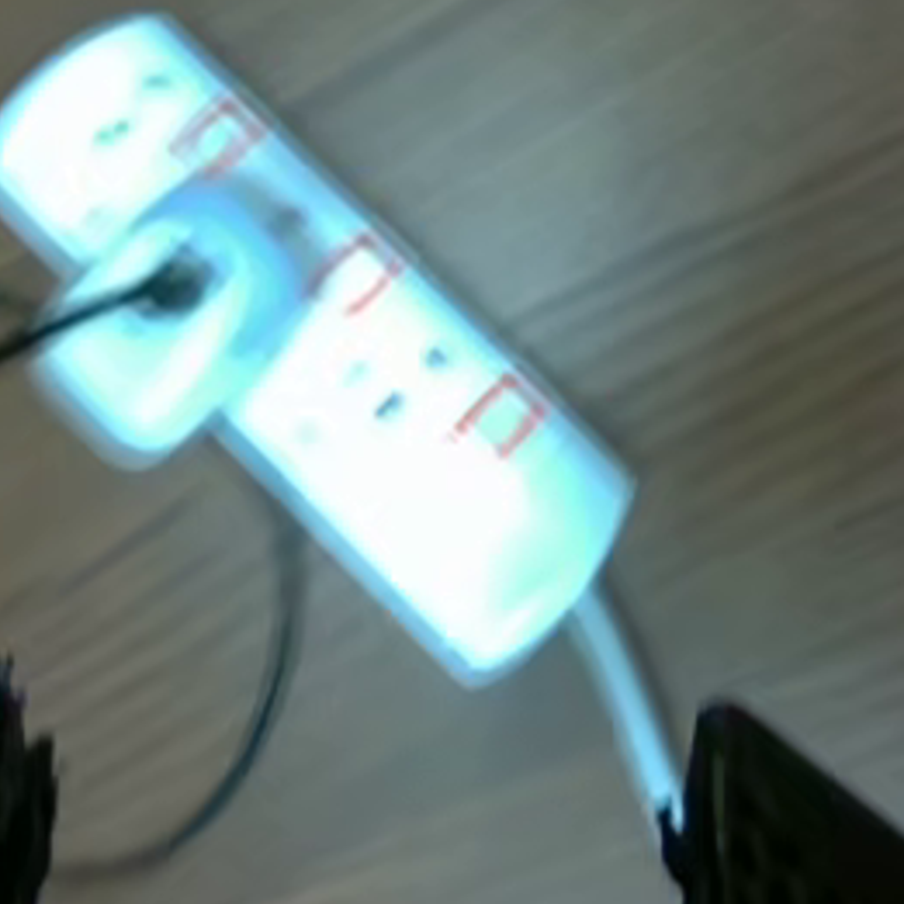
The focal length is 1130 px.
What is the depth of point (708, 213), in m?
0.31
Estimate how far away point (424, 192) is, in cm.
32.3
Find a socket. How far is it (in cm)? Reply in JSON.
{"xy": [410, 438], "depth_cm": 30.0}
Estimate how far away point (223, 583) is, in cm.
34.2
